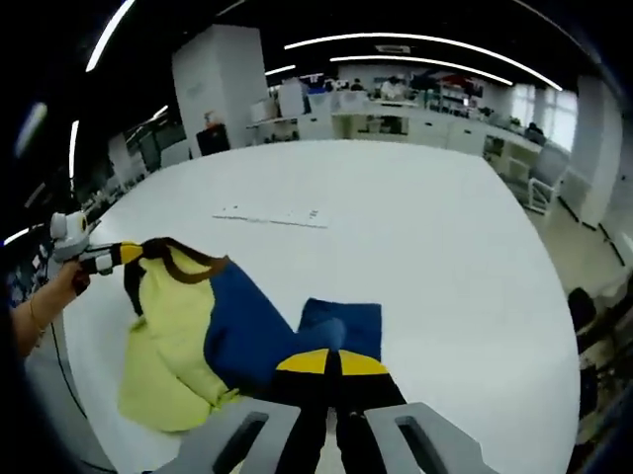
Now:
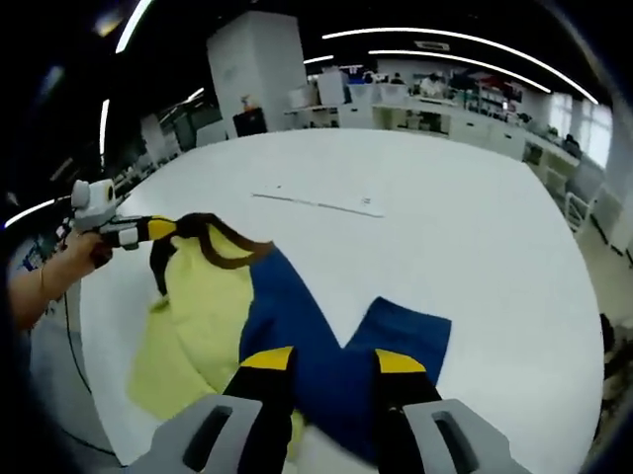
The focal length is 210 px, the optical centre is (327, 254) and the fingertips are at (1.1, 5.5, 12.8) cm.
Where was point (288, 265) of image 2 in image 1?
[243, 275]
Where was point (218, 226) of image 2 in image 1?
[177, 247]
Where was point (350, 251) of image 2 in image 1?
[296, 260]
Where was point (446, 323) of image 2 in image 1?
[376, 307]
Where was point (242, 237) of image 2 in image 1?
[201, 254]
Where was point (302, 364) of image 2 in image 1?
[259, 364]
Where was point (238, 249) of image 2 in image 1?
[198, 265]
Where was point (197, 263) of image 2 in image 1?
[163, 281]
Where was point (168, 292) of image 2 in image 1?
[144, 312]
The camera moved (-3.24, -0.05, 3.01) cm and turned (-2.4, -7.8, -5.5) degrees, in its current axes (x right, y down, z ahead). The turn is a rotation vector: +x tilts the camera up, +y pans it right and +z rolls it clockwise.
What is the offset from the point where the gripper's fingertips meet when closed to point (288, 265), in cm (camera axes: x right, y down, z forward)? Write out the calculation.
In image 1: (243, 275)
Lens distortion: too large to triangulate
Estimated depth: about 25.0 cm
Right of the camera: about -4.8 cm
Down from the camera: about 1.3 cm
From the fingertips = (right, down, depth) - fingertips = (-4.8, 1.3, 25.0) - (1.1, 5.5, 12.8) = (-5.9, -4.2, 12.2) cm
Between the fingers? no
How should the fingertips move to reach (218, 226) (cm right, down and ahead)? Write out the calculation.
In image 1: (177, 247)
Lens distortion: too large to triangulate
Estimated depth: about 28.4 cm
Right of the camera: about -16.6 cm
Down from the camera: about -4.2 cm
From the fingertips = (right, down, depth) - fingertips = (-16.6, -4.2, 28.4) - (1.1, 5.5, 12.8) = (-17.7, -9.7, 15.6) cm
Between the fingers? no
